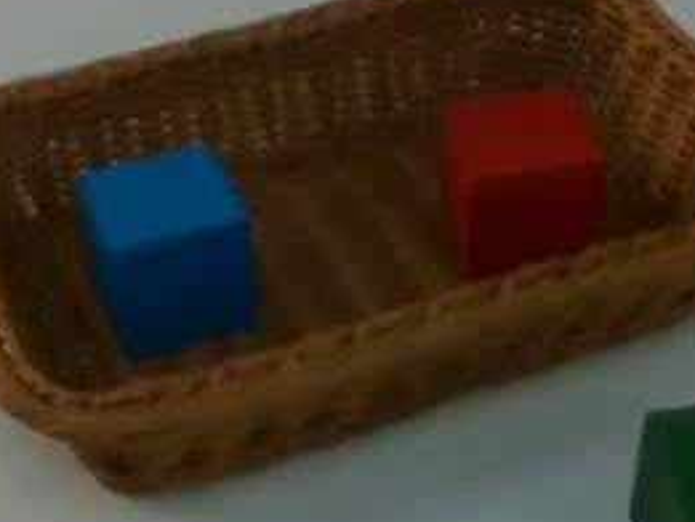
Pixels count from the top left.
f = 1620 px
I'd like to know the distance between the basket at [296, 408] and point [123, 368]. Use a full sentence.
The distance from the basket at [296, 408] to point [123, 368] is 7.8 centimeters.
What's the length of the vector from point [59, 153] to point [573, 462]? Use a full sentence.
A string stretched from point [59, 153] to point [573, 462] would measure 22.9 centimeters.
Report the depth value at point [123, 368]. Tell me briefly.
The picture puts point [123, 368] at a depth of 57.3 centimeters.
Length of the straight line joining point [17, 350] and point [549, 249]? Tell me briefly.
Straight-line distance, point [17, 350] to point [549, 249]: 20.2 centimeters.
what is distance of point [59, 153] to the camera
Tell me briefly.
Measured from the camera, point [59, 153] is 62.4 centimeters away.
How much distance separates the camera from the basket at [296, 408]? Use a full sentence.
The camera is separated from the basket at [296, 408] by 52.7 centimeters.
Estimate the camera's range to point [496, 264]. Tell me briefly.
The distance between the lens and point [496, 264] is 59.6 centimeters.
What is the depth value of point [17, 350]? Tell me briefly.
From the lens, point [17, 350] is about 50.1 centimeters away.
